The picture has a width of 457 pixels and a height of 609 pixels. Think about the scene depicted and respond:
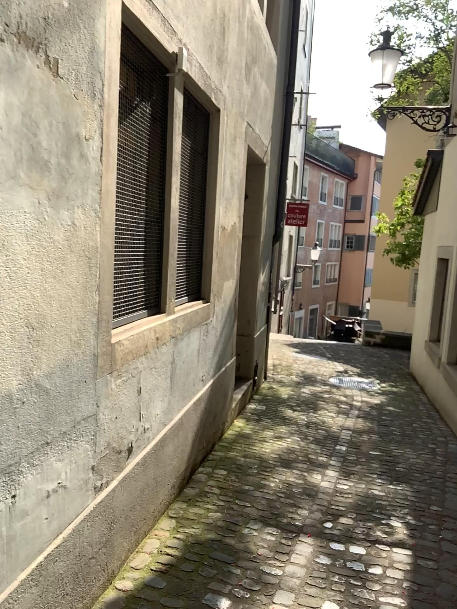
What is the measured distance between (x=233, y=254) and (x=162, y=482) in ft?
6.93

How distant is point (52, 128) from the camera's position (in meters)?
1.49

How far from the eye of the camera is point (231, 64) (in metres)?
3.60

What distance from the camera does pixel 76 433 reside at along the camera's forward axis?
1.78 m

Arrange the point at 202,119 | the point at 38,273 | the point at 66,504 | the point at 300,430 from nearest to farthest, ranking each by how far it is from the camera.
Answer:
the point at 38,273, the point at 66,504, the point at 202,119, the point at 300,430

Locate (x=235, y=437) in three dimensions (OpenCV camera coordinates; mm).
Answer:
(51, 1127, 4234)

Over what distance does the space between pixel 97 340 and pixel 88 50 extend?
3.27 feet

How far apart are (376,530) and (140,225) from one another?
2.07 metres

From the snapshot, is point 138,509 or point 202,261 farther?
point 202,261

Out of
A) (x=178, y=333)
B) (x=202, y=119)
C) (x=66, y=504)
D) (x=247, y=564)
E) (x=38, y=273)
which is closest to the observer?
(x=38, y=273)

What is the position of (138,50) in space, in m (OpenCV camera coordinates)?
(-0.39, -1.09, 2.19)

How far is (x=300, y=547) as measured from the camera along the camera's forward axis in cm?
257

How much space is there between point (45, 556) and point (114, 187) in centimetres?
132

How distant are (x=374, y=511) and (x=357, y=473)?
61cm

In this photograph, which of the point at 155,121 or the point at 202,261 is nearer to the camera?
the point at 155,121

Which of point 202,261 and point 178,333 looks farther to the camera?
point 202,261

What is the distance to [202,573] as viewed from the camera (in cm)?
227

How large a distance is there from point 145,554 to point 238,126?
120 inches

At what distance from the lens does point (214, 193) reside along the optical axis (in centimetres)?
349

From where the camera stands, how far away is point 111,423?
82.0 inches

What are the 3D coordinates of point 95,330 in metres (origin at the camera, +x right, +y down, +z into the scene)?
(-0.50, 0.10, 1.88)

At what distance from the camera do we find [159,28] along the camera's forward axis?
2.24 meters

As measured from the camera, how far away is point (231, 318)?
4.61 metres
